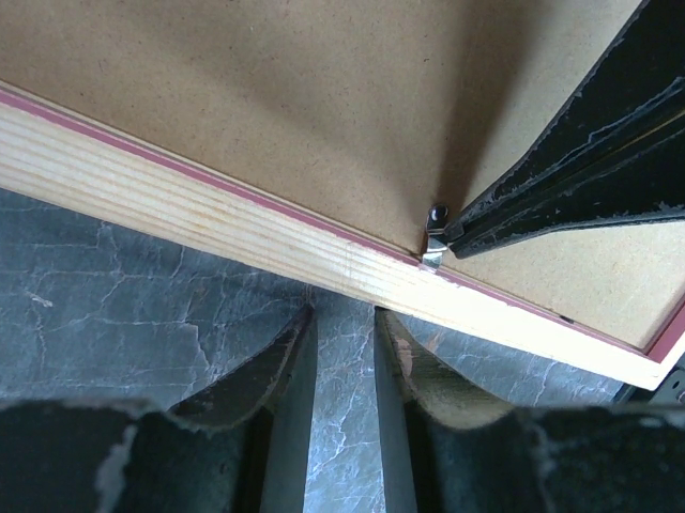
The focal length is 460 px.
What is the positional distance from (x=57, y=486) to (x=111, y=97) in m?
0.084

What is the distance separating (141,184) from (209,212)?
0.049 feet

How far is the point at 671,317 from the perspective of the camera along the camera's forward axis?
235 millimetres

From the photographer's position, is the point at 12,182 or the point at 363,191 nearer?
the point at 12,182

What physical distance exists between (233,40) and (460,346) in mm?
144

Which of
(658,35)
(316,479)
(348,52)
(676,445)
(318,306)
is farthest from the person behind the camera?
(316,479)

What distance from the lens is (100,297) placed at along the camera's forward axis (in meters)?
0.120

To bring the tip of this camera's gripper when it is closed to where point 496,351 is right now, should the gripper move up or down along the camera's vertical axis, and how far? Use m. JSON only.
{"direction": "down", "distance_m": 0.023}

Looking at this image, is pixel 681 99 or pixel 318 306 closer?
pixel 681 99

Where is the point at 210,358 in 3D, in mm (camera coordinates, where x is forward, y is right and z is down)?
(142, -41, 31)

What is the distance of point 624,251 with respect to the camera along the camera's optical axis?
0.196 meters

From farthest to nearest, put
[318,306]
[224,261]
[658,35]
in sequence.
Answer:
[318,306] → [224,261] → [658,35]

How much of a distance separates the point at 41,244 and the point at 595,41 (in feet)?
0.539

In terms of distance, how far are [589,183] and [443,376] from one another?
5.0cm

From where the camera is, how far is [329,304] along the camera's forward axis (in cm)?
15.3

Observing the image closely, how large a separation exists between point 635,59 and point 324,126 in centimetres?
6.6

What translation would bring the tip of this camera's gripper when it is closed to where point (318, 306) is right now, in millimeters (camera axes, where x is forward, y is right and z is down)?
(2, -8, -3)

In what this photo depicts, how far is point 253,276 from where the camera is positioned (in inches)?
5.38

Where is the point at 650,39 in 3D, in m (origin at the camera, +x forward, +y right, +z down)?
(0.076, 0.051, -0.036)

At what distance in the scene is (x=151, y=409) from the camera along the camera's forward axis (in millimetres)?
35

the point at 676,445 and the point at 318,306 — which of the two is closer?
the point at 676,445

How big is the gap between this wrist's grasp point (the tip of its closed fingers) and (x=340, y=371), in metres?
0.030

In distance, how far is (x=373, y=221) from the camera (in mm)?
134

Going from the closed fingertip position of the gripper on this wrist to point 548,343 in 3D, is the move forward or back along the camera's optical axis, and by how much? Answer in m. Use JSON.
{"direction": "forward", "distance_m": 0.034}

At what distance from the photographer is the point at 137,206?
96 mm

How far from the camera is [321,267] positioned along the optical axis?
121mm

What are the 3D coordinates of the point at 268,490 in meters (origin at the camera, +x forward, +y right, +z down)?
(0.065, -0.010, 0.033)
